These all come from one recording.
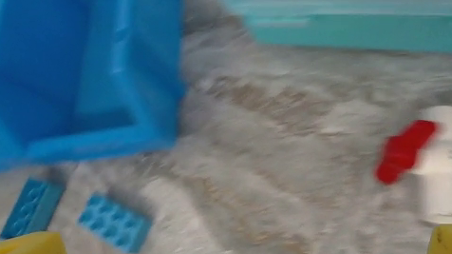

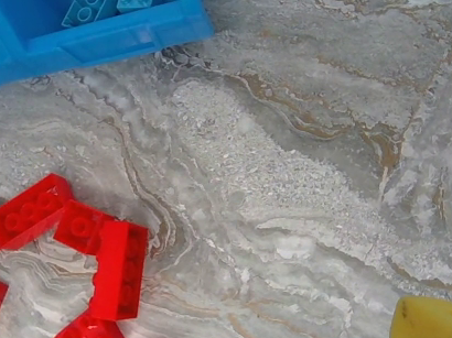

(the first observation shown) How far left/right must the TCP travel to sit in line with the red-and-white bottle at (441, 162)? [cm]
right 13.4
